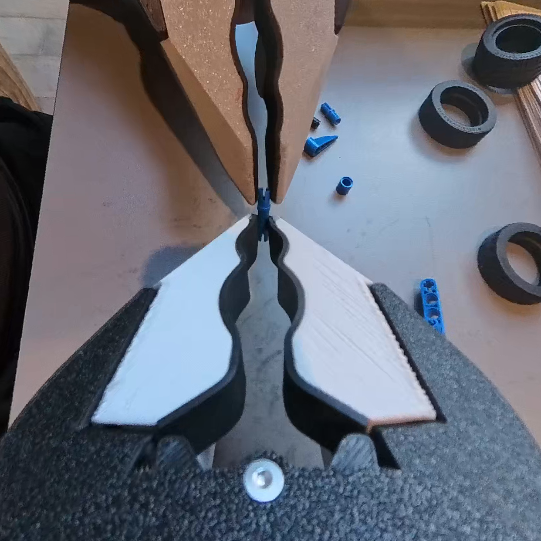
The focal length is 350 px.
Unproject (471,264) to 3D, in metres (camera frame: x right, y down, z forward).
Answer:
(0.109, -0.004, 0.191)

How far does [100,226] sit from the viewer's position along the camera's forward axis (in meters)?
0.17

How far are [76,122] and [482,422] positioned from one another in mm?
217

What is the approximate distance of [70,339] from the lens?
0.496 feet

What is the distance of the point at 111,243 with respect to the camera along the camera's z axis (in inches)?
6.60

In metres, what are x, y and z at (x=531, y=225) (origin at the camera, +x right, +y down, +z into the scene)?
(0.139, -0.024, 0.187)

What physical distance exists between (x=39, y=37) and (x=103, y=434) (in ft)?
4.60

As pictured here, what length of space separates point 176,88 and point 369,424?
20.7 centimetres

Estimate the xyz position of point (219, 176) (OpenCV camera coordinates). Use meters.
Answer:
(-0.028, -0.051, 0.187)

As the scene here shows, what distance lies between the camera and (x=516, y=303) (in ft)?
0.61

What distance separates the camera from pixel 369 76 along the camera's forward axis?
228 millimetres

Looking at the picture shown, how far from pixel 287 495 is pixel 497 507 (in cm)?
3.2

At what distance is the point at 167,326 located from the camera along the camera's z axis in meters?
0.08

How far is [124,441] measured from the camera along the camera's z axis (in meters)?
0.06

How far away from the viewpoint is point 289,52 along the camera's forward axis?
0.393 ft

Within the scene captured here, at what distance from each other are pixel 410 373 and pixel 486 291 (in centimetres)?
14.2

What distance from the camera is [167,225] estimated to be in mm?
175
